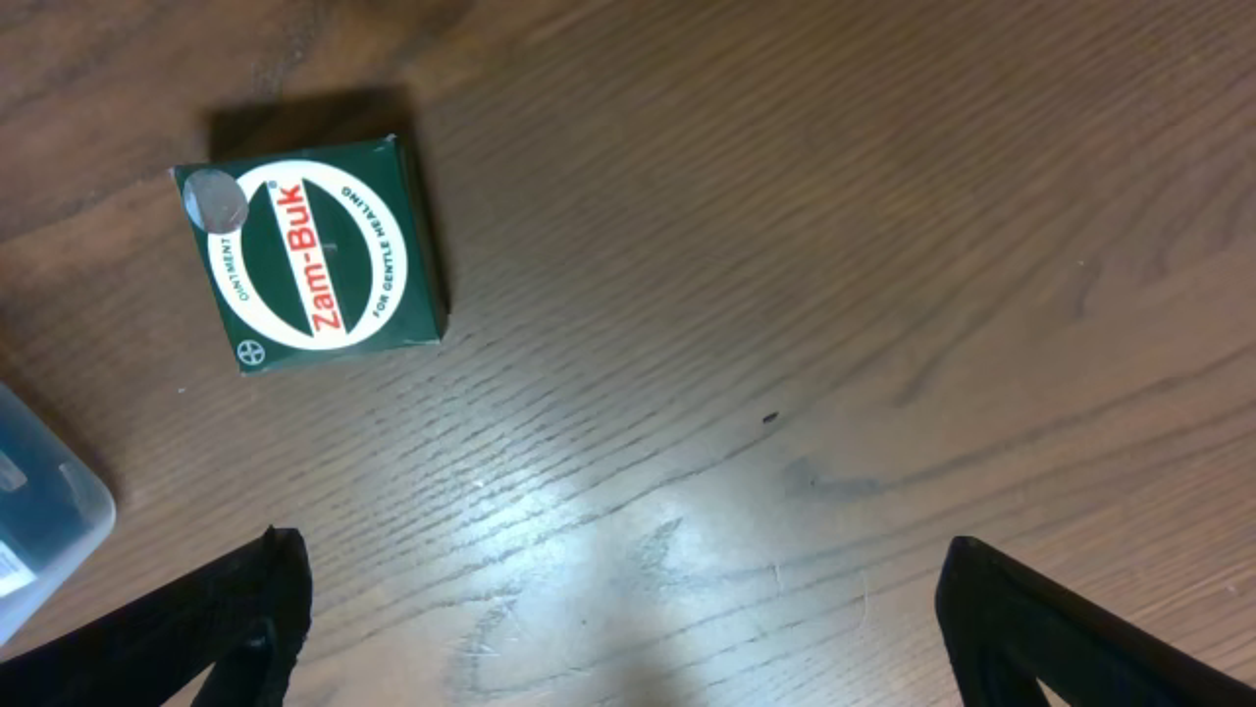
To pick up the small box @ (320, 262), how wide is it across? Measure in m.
0.063 meters wide.
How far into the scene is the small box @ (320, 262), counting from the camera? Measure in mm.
Looks like 184 millimeters.
